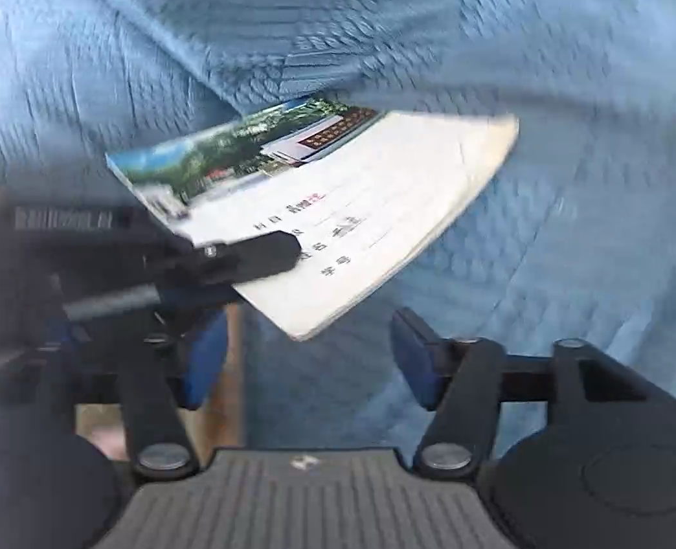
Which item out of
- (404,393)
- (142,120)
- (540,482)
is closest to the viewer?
(540,482)

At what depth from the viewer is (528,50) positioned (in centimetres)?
25.0

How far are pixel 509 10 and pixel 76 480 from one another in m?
0.312

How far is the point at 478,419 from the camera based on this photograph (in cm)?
7.0

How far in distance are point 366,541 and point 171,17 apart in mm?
351

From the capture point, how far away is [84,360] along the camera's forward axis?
3.22 inches

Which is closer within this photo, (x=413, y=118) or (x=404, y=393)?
(x=404, y=393)

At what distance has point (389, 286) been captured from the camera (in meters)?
0.245

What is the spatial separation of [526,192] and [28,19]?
1.318ft

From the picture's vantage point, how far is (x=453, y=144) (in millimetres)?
258

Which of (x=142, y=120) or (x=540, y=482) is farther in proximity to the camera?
(x=142, y=120)

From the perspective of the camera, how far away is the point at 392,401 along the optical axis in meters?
0.217

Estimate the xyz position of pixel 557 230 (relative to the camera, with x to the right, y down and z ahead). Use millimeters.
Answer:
(100, -17, 202)

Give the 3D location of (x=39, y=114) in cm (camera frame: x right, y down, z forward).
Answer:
(-29.5, -15.1, 39.1)

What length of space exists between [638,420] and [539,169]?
0.601 ft

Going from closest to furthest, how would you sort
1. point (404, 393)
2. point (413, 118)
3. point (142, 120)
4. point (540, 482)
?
point (540, 482), point (404, 393), point (413, 118), point (142, 120)

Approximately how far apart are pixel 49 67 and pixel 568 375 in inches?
17.74

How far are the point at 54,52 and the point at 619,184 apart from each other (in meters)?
0.431

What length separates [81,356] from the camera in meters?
0.084

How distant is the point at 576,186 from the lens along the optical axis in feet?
0.670

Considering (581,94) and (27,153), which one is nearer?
(581,94)

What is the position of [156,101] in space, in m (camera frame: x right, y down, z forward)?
(-0.159, -0.149, 0.380)

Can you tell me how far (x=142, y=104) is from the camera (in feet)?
1.255
